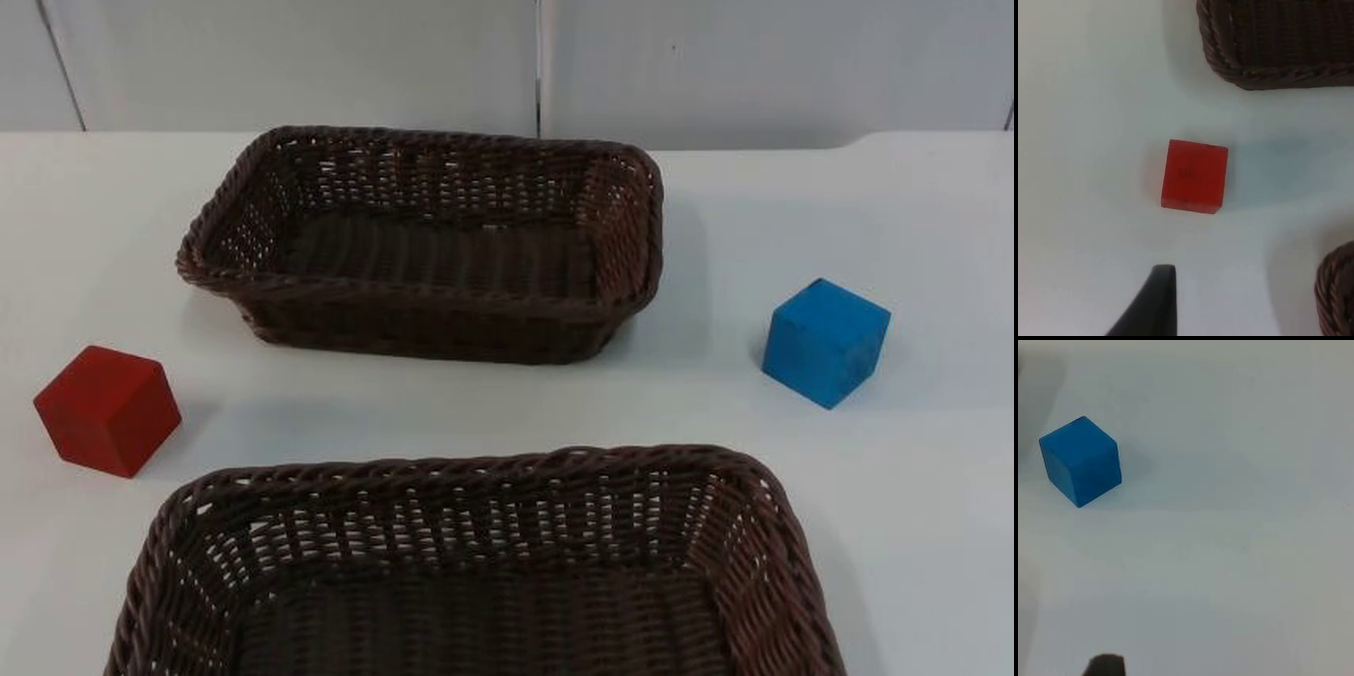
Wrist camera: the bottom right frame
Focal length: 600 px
how far away is the spot at pixel column 1314, row 398 from the camera in this shot
Report lengths in centimetres. Number only. -> 61.9
Which has the larger depth value, the spot at pixel column 1064, row 396 or the spot at pixel column 1084, row 557? -> spot at pixel column 1064, row 396
I'm trying to figure out if the blue cube at column 1081, row 460 or the spot at pixel column 1244, row 348 is closer to the camera. Which? -> blue cube at column 1081, row 460
What's the depth to the spot at pixel column 1153, row 380 in centimetres? Number only. -> 64.5
